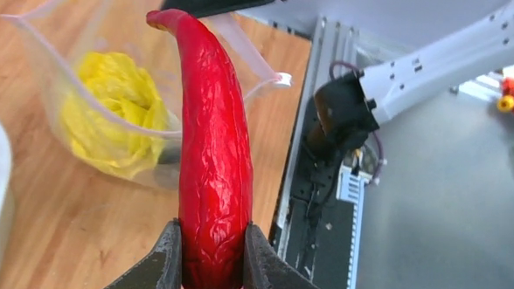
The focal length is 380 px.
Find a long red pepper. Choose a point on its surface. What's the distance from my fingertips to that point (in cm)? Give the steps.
Where the fingertips would meet: pixel (215, 229), depth: about 14.9 cm
Long red pepper: pixel (216, 172), depth: about 13.7 cm
Ahead = object depth - fingertip depth = 13.7 - 14.9 = -1.2 cm
Right of the fingertips: about 0.0 cm
Down from the fingertips: about -2.2 cm
Total distance = sqrt(ahead^2 + right^2 + down^2) = sqrt((-1.2)^2 + 0.0^2 + (-2.2)^2) = 2.5 cm
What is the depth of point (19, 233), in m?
0.473
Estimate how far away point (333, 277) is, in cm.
53.3
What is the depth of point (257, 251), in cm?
11.1
